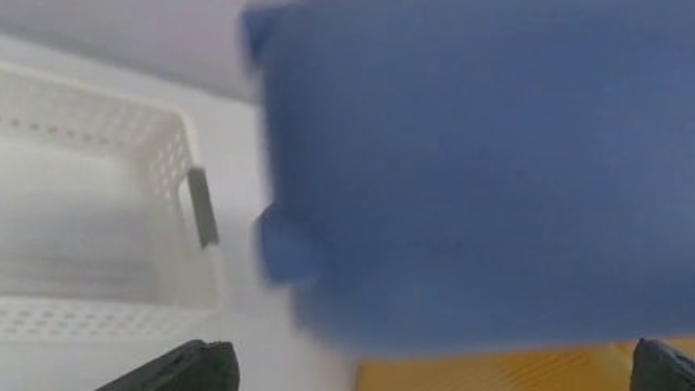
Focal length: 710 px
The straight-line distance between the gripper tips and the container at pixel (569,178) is 16.5cm.
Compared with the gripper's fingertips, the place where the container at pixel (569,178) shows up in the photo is higher.
